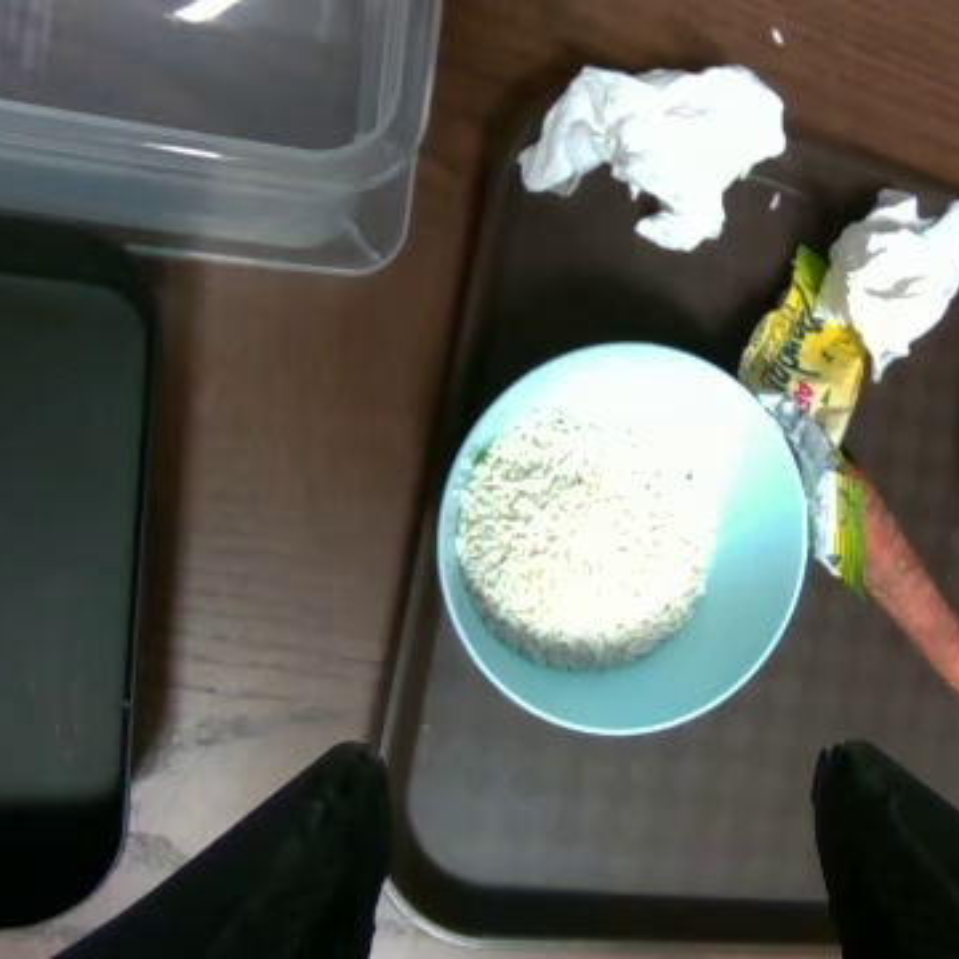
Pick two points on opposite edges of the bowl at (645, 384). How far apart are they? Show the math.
True size ≈ 12.0 cm
Edge pixels: (622, 344), (622, 733)
Size in pixels = 733 - 344 = 389 px
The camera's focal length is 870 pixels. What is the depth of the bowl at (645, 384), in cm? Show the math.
Depth = focal length · true size / size in pixels = 870 · 12.0 / 389 = 26.8 cm
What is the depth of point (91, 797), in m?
0.261
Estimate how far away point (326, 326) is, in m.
0.282
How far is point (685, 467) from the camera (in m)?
0.305
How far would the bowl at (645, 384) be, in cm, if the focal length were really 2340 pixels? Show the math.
Depth = focal length · true size / size in pixels = 2340 · 12.0 / 389 = 72.2 cm
